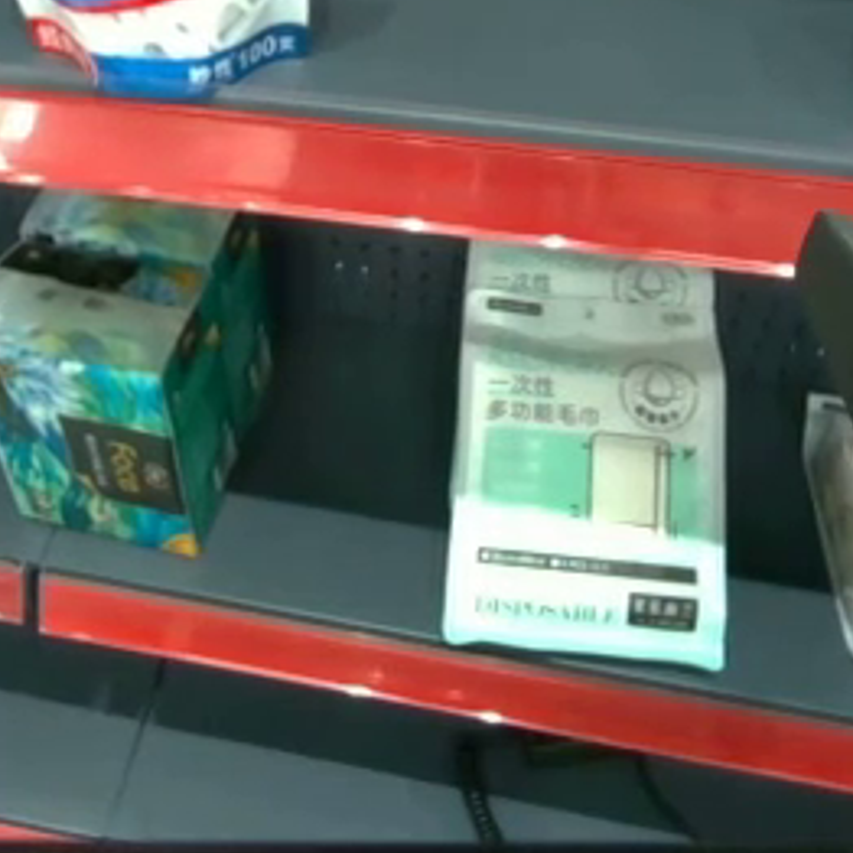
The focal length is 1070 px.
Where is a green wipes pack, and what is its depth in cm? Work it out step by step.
Position in the image: (590, 385)
Edge pixels: (458, 448), (721, 465)
Apparent size = √((721 - 458)² + (465 - 448)²) = 264 px
True size ≈ 16.1 cm
Depth = focal length · true size / apparent size = 1070 · 16.1 / 264 = 65.3 cm
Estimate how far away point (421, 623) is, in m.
0.655
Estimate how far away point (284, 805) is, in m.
0.878
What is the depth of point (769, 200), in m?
0.390
